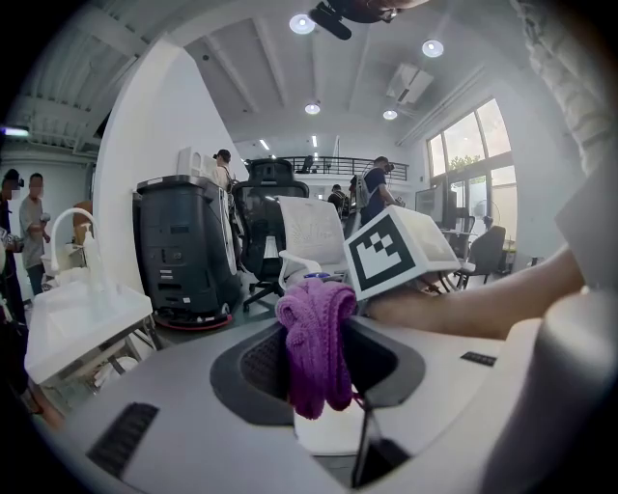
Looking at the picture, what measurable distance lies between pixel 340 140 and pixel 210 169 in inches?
189.23

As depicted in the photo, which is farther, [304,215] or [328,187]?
[328,187]

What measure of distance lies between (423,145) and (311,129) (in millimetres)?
4086

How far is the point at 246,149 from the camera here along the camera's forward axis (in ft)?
17.079

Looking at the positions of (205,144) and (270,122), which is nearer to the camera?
(205,144)

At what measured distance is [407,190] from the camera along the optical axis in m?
4.768

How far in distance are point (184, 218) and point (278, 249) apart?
622 mm

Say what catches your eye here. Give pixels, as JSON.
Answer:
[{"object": "purple cloth", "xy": [318, 343]}]

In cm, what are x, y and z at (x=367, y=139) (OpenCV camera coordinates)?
(213.9, -405.9, 458.9)

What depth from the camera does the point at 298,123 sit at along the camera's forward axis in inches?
176.27

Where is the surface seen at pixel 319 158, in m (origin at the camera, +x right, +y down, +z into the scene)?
(0.329, -3.446, 5.206)

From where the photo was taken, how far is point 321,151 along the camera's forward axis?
5.972 metres

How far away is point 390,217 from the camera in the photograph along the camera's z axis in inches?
4.63

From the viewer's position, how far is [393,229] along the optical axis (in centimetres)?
11.3

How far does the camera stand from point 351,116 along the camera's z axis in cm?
410.5

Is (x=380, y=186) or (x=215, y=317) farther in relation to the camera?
(x=380, y=186)

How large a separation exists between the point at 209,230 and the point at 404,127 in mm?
6786

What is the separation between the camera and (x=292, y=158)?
492.8cm
